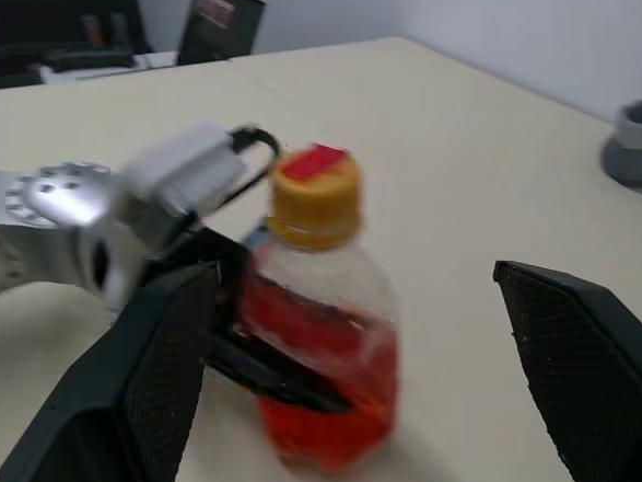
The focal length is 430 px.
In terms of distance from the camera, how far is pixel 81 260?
211 millimetres

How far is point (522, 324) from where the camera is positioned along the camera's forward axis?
93mm

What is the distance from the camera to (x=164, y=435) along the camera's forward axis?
6.9cm

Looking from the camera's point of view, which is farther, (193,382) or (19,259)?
(19,259)

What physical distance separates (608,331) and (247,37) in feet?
3.094

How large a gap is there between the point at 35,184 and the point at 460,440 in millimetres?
264

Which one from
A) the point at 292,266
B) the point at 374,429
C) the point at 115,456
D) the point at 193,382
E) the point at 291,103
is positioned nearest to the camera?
the point at 115,456

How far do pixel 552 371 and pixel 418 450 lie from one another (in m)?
0.174

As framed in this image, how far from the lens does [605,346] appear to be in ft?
0.220

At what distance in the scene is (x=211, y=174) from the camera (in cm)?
16.2

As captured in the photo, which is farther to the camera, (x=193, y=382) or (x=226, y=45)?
(x=226, y=45)

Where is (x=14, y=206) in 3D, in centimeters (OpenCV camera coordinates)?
(-15.4, -1.7, 21.2)

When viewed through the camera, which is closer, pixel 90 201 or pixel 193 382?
pixel 193 382

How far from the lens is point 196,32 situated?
3.327ft

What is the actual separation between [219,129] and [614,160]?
18.37 inches

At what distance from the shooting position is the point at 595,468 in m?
0.069

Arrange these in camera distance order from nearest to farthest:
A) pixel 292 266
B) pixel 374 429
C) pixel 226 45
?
pixel 292 266
pixel 374 429
pixel 226 45

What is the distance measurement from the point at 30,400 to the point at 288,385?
0.538ft

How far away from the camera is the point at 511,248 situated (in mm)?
370

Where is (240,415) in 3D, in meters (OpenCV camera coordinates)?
(-0.045, 0.096, 0.237)

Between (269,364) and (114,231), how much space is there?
3.29 inches

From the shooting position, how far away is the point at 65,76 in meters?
1.013

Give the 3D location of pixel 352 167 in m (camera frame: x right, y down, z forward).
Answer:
(0.010, -0.024, 0.138)
